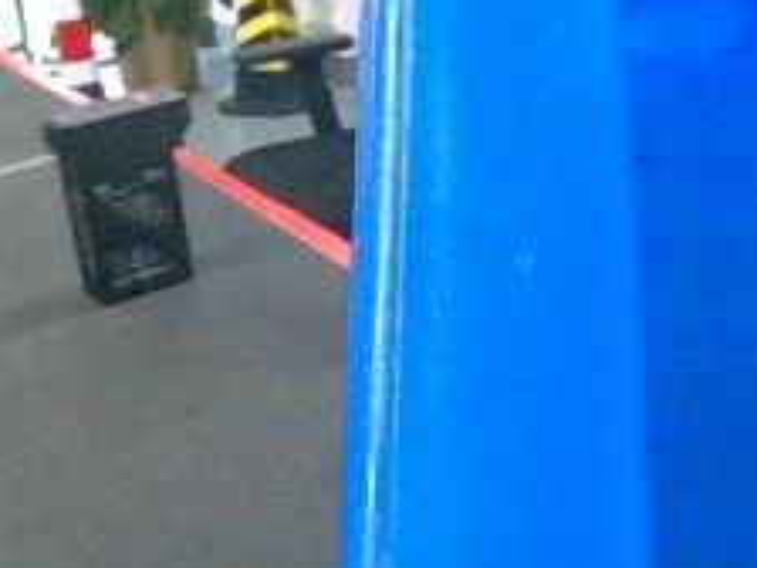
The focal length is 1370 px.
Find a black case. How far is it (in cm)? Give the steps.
Pixel: (119, 197)
Endpoints: (110, 102), (157, 289)
Apparent size = √((157 - 110)² + (289 - 102)²) = 193 px
Actual size ≈ 13.6 cm
Distance = focal length × actual size / apparent size = 1370 × 13.6 / 193 = 96.5 cm
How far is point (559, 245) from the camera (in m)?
0.086
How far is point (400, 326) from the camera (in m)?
0.084
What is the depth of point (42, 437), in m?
0.813
